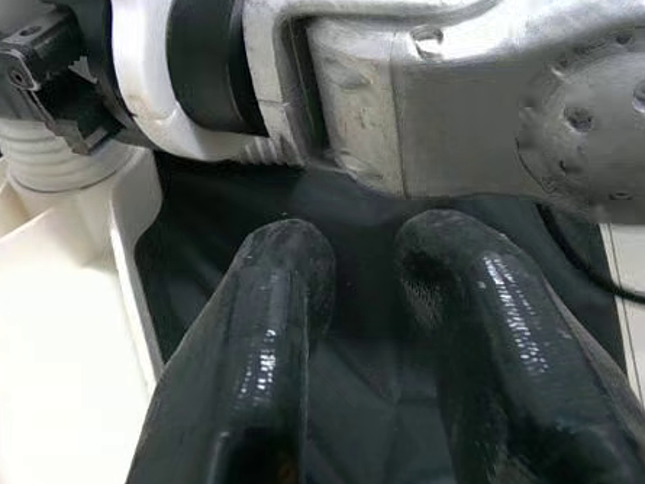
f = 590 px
Looking through the camera, the point at x=81, y=273 is about 235 mm away.
Looking through the camera, the point at x=339, y=116 is about 123 mm away.
The point at x=390, y=370 sits 212 mm from the camera.
From the camera's viewpoint, the farther of the point at x=555, y=145 and the point at x=163, y=135 is the point at x=163, y=135.
As far as I can tell, the point at x=390, y=429 is 200 mm from the camera.
